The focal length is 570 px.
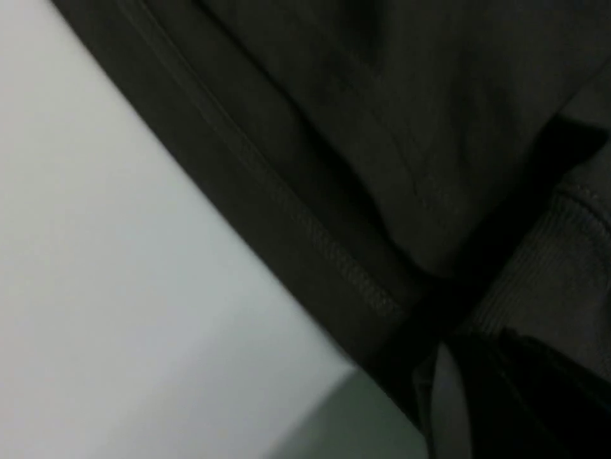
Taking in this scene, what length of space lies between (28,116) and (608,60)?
0.588 feet

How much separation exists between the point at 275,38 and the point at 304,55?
10 mm

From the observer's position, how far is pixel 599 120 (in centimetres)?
18.2

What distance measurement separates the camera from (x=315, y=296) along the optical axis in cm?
18.6

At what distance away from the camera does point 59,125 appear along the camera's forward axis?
6.83 inches

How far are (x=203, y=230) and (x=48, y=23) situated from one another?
0.08 m

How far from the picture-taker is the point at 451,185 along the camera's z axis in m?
0.18

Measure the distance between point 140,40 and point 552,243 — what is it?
135mm

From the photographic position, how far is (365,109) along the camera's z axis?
0.18 meters

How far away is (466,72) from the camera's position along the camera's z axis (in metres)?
0.18

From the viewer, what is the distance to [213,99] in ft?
0.58

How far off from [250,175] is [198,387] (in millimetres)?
72

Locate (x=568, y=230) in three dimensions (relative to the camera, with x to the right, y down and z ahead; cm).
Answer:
(7.6, 0.0, 17.3)

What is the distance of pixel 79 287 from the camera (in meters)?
0.18

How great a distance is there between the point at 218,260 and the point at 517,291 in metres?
0.09

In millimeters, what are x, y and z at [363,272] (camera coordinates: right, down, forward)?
(18, 14, 184)

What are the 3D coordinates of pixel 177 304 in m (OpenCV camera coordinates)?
(-0.041, 0.024, 0.184)

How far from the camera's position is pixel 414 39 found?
0.18 m
